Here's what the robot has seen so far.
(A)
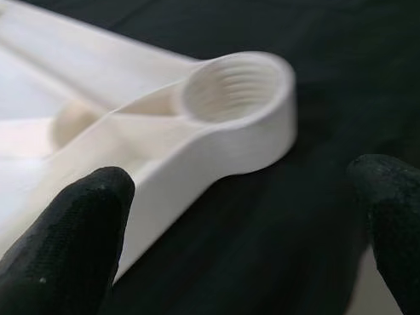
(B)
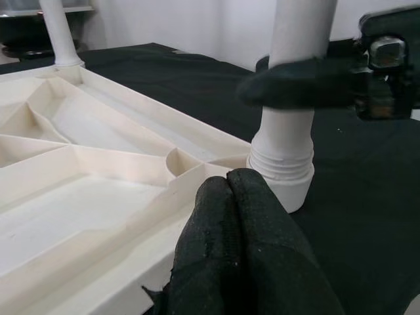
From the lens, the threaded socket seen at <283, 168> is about 20.7 cm away.
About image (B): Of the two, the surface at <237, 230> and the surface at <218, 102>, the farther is the surface at <218, 102>.
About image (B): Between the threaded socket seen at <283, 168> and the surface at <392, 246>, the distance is 10.3 cm.
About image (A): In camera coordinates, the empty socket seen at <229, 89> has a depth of 21.0 cm.
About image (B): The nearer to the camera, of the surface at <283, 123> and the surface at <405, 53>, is the surface at <405, 53>.
